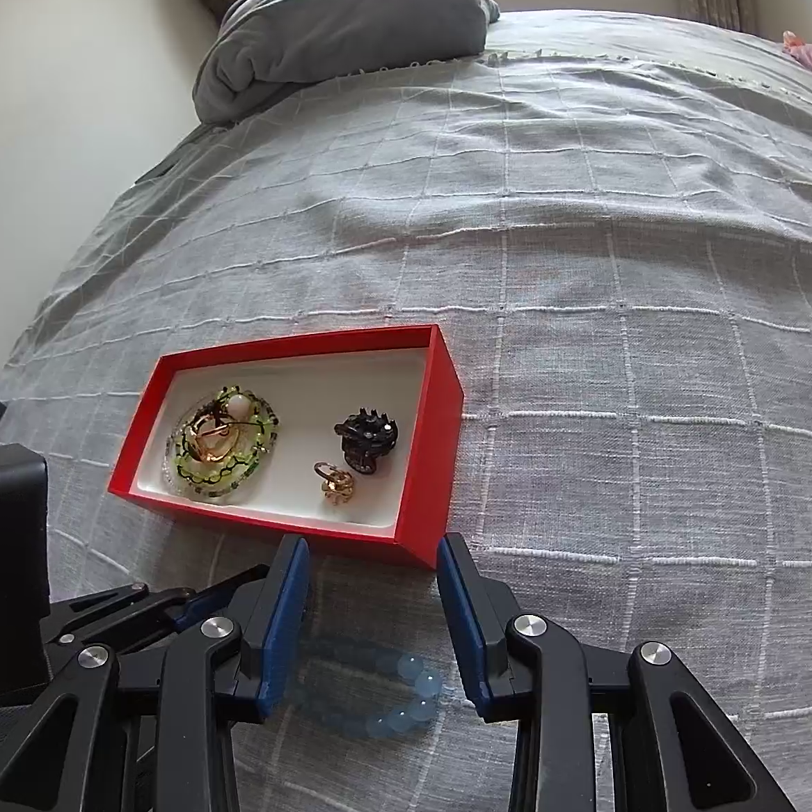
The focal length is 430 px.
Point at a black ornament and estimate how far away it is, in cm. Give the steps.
Pixel: (365, 435)
Endpoints: (345, 460), (382, 415)
Size in pixels = sqrt((382 - 345)^2 + (460 - 415)^2) = 58 px
Physical size: about 2.4 cm
Depth = focal length * physical size / size in pixels = 430 * 2.4 / 58 = 17.8 cm
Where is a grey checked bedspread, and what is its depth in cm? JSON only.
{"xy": [663, 250], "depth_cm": 21.0}
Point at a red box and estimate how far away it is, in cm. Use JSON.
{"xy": [315, 378], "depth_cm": 20.6}
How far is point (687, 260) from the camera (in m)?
0.203
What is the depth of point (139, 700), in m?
0.060
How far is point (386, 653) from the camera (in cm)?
17.6
